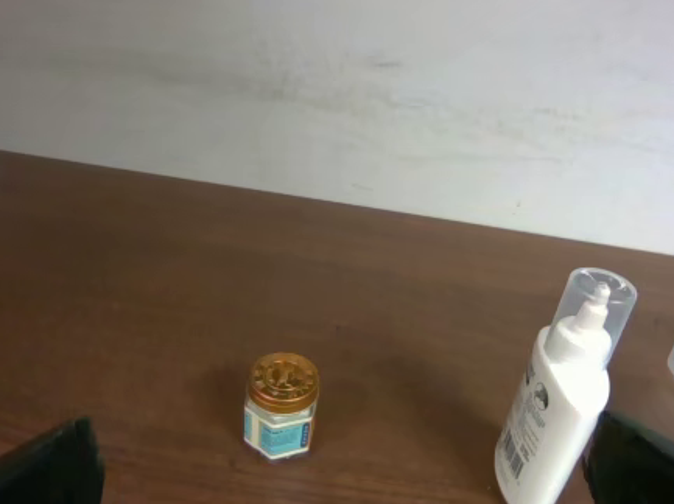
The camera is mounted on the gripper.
For the jar, the stationary target, which direction must the bottle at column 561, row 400 be moved horizontally in the image?
left
if the fingers only open to 20 mm, is the jar narrow enough for them? Reply YES or NO.
NO
